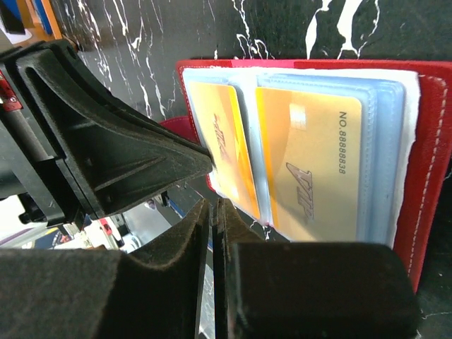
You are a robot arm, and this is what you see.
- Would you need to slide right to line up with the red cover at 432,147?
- yes
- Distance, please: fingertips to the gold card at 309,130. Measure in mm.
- 65 mm
